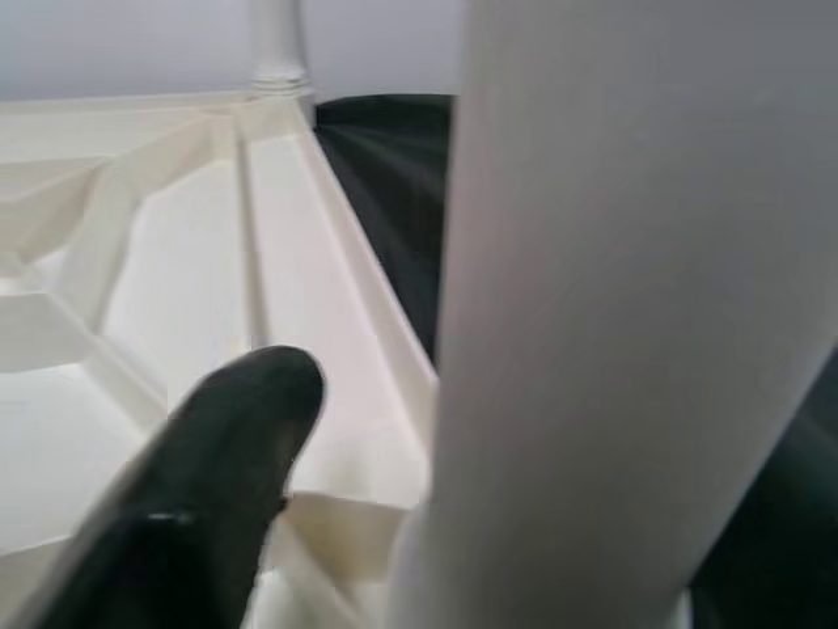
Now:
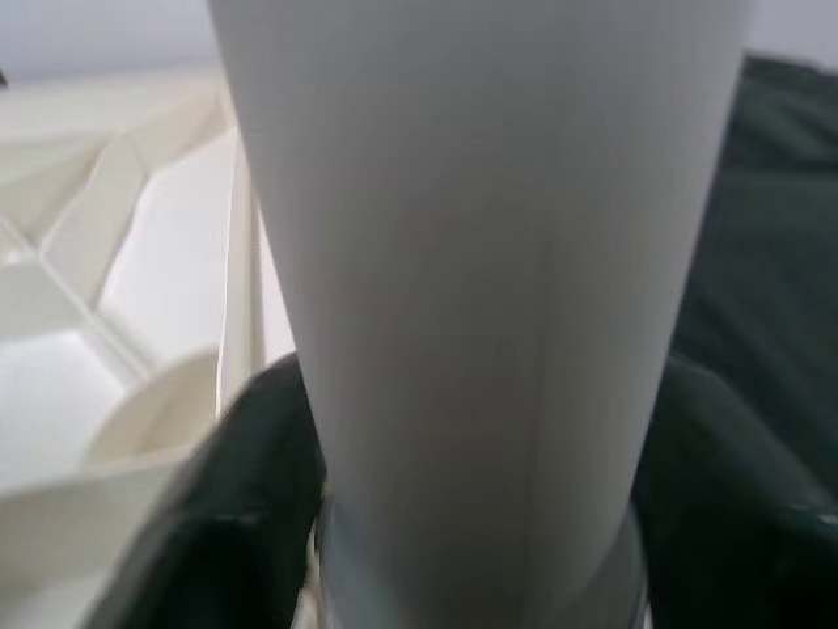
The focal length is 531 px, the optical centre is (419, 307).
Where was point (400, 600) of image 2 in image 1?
out of view
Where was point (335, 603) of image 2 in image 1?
out of view
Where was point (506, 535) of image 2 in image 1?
out of view
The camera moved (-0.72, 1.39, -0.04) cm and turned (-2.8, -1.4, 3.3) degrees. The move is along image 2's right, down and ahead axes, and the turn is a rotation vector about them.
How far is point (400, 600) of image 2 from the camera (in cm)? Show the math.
Match in image 1: out of view, so can't triangulate
Depth by eye ≈ 6.4 cm
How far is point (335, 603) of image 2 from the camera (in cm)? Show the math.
Match in image 1: out of view, so can't triangulate
Depth by eye ≈ 7.2 cm
